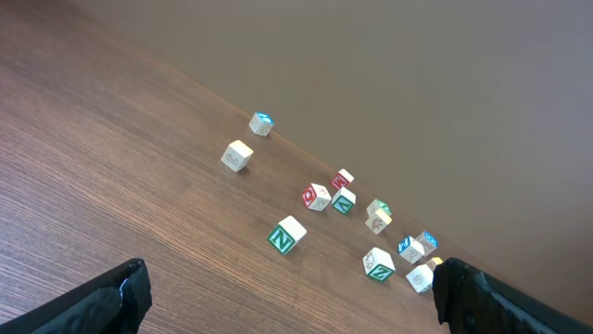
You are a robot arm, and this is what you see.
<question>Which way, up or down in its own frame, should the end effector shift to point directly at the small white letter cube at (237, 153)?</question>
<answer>down</answer>
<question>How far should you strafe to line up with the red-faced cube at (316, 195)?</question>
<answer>right 2.8 centimeters</answer>
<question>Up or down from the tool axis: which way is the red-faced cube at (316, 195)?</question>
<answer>down</answer>
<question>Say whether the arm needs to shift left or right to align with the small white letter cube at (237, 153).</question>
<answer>left</answer>
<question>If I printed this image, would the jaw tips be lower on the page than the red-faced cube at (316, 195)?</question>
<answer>yes</answer>
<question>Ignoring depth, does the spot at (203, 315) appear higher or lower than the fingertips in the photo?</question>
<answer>lower</answer>
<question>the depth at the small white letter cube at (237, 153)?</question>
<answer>~42.1 centimeters</answer>
